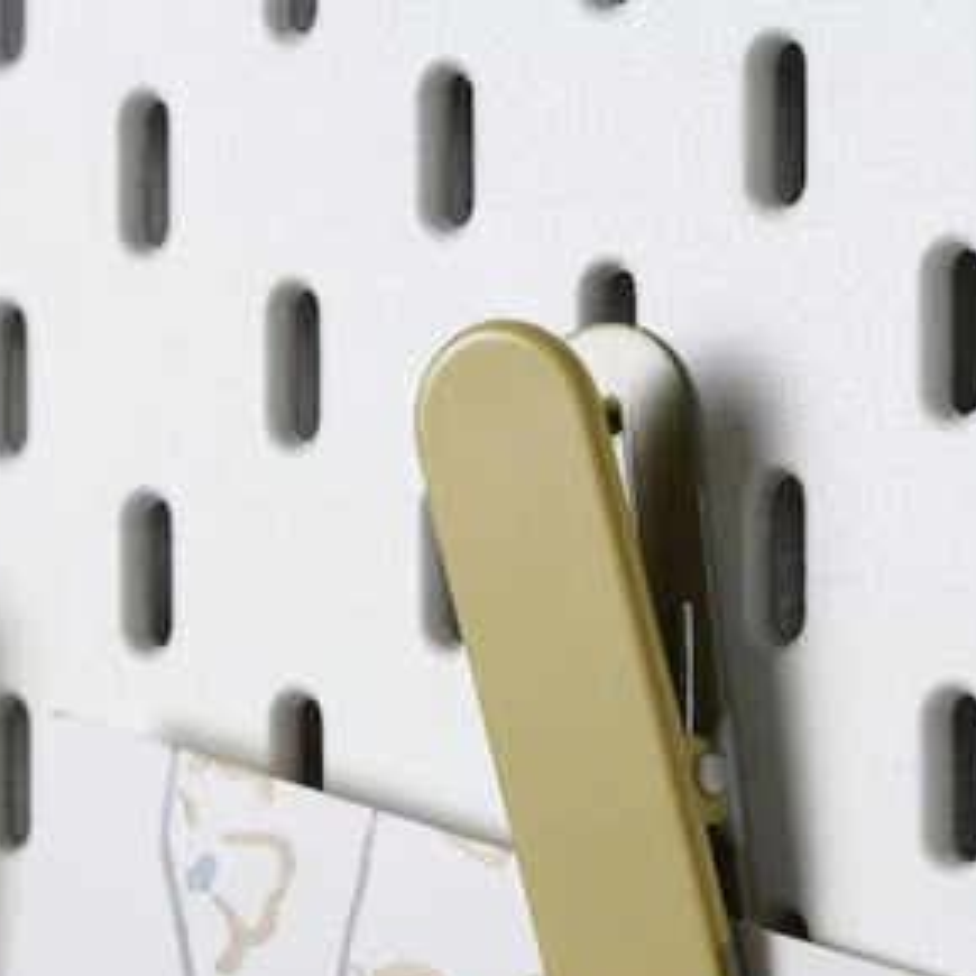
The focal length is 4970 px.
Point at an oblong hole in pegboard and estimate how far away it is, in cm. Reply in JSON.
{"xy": [954, 779], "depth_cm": 43.4}
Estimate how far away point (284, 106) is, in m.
0.476
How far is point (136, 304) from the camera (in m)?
0.485
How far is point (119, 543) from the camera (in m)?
0.485
